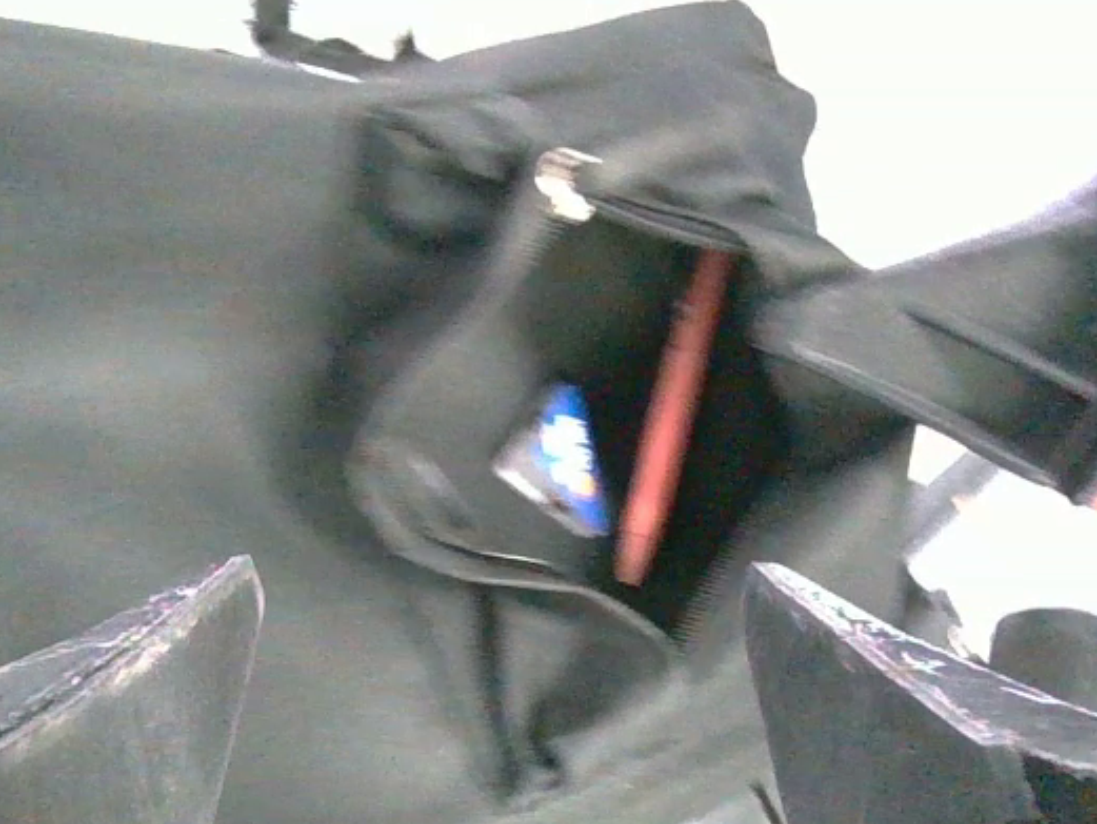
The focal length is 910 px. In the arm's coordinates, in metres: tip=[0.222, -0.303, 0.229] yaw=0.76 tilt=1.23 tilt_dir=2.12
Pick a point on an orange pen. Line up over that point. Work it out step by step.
Orange pen: pixel (695, 321)
Where the gripper would land: (275, 647)
Error right in the image ~ 0.125 m
Error up in the image ~ 0.113 m
Image right, in the arm's axes = (cos(yaw), sin(yaw)) = (cos(0.76), sin(0.76)) = (0.725, 0.689)
Image up, in the arm's axes = (-sin(yaw), cos(yaw)) = (-0.689, 0.725)
Move = error right * image right + error up * image up = 0.125 * (0.725, 0.689) + 0.113 * (-0.689, 0.725) = (0.013, 0.168) m
New position = tip + move = (0.222, -0.303) + (0.013, 0.168) = (0.235, -0.135) m
Distance to move = sqrt(0.013**2 + 0.168**2) = 0.169 m
Lined up to begin with (within 0.02 m)? 0.169 >= 0.02, so no
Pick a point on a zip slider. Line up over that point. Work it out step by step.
Zip slider: pixel (559, 163)
Where the gripper would land: (275, 647)
Error right in the image ~ 0.039 m
Error up in the image ~ 0.117 m
Image right, in the arm's axes = (cos(yaw), sin(yaw)) = (cos(0.76), sin(0.76)) = (0.725, 0.689)
Image up, in the arm's axes = (-sin(yaw), cos(yaw)) = (-0.689, 0.725)
Move = error right * image right + error up * image up = 0.039 * (0.725, 0.689) + 0.117 * (-0.689, 0.725) = (-0.052, 0.112) m
New position = tip + move = (0.222, -0.303) + (-0.052, 0.112) = (0.170, -0.191) m
Distance to move = sqrt((-0.052)**2 + 0.112**2) = 0.123 m
Lined up to begin with (within 0.02 m)? 0.123 >= 0.02, so no
